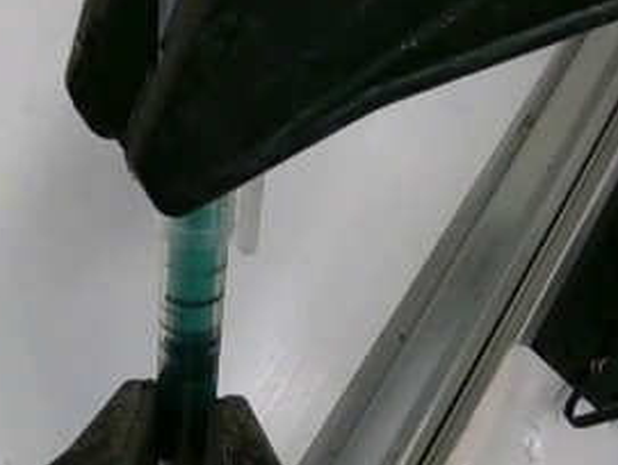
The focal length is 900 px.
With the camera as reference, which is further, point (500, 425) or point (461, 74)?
point (500, 425)

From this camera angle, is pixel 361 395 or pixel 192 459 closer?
pixel 192 459

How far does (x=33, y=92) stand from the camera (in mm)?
383

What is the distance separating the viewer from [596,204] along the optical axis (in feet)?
1.708

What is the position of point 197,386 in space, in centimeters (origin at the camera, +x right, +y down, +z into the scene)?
(-1.7, 2.4, 13.6)

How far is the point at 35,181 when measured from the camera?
0.376 m

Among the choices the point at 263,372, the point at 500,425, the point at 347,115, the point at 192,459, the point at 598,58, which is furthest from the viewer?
the point at 598,58

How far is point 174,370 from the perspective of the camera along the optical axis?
135 mm

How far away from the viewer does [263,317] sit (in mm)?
416

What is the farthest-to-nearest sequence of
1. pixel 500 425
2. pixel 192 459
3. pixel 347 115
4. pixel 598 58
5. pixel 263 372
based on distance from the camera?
pixel 598 58, pixel 500 425, pixel 263 372, pixel 192 459, pixel 347 115

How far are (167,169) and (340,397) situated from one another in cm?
33.7

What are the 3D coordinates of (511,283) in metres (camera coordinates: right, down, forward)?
(0.109, 0.029, 0.499)

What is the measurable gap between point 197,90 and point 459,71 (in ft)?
0.115

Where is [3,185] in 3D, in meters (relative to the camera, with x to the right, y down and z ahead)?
(-0.129, -0.020, 0.370)

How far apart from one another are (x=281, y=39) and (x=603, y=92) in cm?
50.0

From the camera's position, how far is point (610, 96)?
22.38 inches

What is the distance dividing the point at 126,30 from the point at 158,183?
2.1 cm

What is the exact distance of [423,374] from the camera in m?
0.455

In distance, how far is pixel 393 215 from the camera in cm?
46.2

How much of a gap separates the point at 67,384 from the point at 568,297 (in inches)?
10.80

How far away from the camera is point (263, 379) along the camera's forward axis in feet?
1.347

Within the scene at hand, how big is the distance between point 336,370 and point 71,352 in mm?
129

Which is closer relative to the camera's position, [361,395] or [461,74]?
[461,74]
